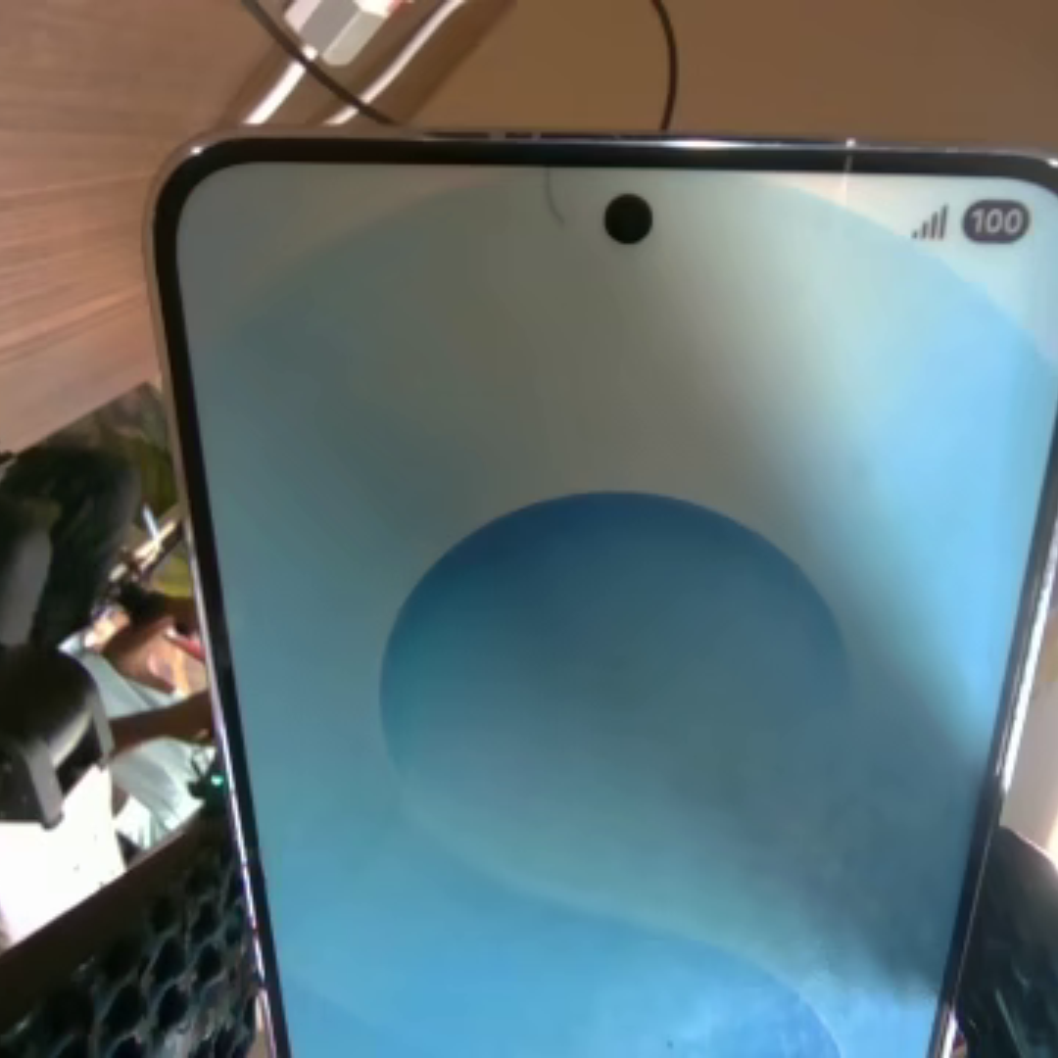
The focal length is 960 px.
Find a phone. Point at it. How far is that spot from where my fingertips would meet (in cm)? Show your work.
Where the fingertips would meet: pixel (603, 868), depth: about 9.5 cm
Phone: pixel (627, 395), depth: about 7.0 cm
Ahead = object depth - fingertip depth = 7.0 - 9.5 = -2.5 cm
Right of the fingertips: about 0.2 cm
Down from the fingertips: about -4.4 cm
Distance = sqrt(ahead^2 + right^2 + down^2) = sqrt((-2.5)^2 + 0.2^2 + (-4.4)^2) = 5.1 cm
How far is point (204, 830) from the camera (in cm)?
8.6
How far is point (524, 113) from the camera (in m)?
0.822
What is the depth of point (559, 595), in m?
0.076
